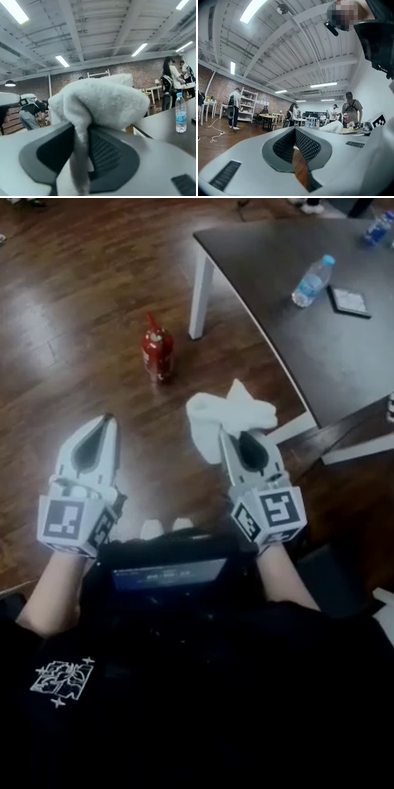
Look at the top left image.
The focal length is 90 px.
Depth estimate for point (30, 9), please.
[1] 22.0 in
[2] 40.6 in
[2]
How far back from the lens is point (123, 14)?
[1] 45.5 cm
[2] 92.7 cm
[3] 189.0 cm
[3]
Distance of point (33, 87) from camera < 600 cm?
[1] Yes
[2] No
[1]
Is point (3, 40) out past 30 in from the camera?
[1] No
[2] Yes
[2]
